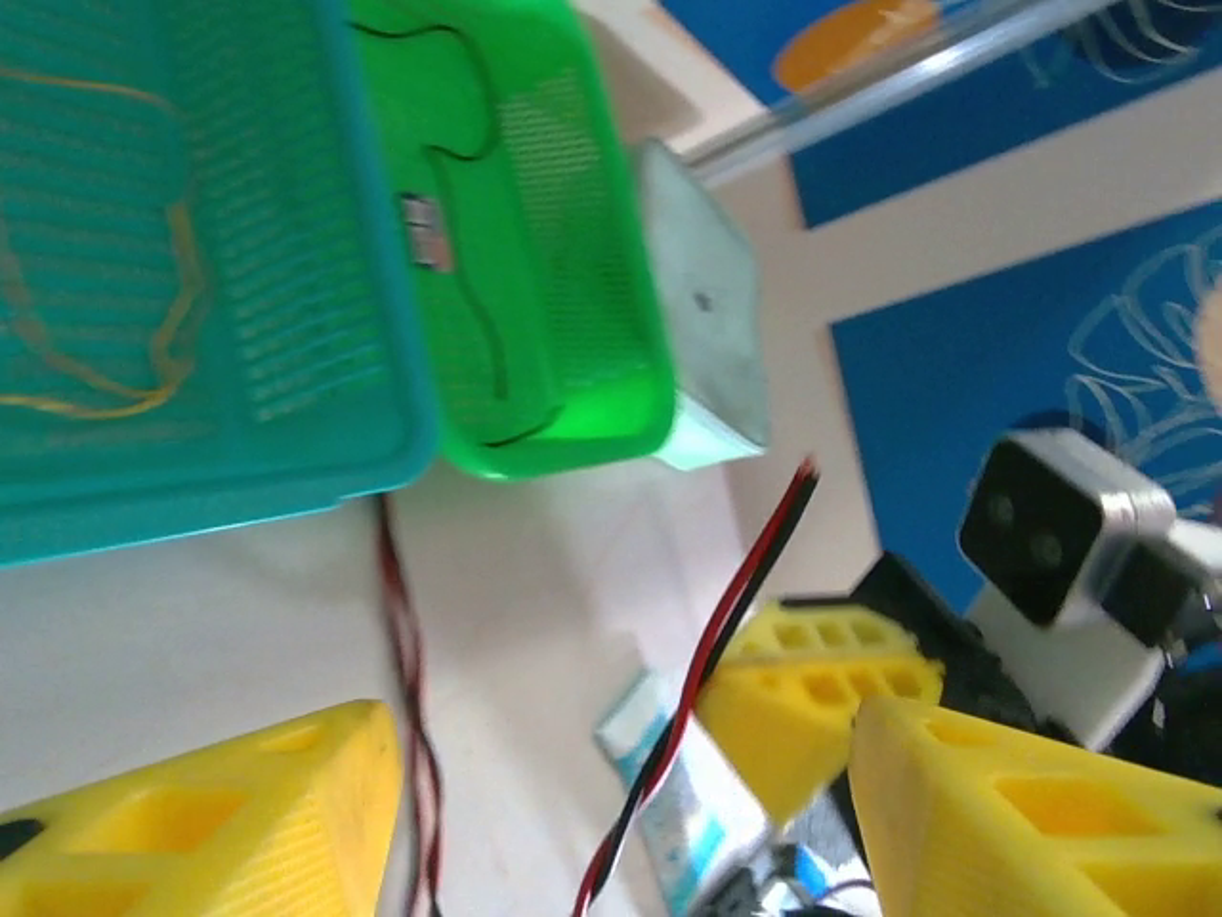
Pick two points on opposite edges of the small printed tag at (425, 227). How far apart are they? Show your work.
Real span ≈ 5.3 cm
Opposite edges: (418, 196), (436, 270)
Span in pixels = √((436 - 418)² + (270 - 196)²) = 76 px
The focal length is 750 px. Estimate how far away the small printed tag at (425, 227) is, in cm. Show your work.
Depth = focal length × real span / span in pixels = 750 × 5.3 / 76 = 52.3 cm
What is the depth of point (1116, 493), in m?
0.18
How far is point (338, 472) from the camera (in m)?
0.30
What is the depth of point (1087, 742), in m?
0.20
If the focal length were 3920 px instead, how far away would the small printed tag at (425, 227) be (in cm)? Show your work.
Depth = focal length × real span / span in pixels = 3920 × 5.3 / 76 = 273.4 cm
